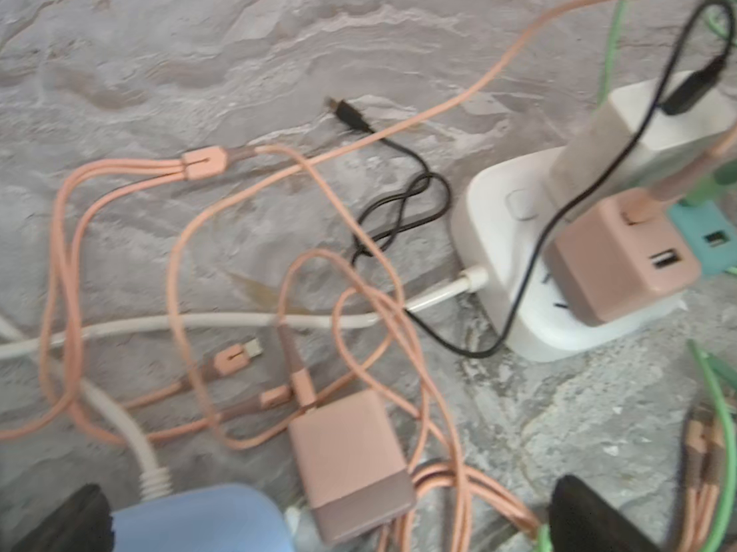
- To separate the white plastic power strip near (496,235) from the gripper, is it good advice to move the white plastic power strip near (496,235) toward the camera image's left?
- No
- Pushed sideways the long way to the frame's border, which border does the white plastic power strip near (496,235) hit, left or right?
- Left
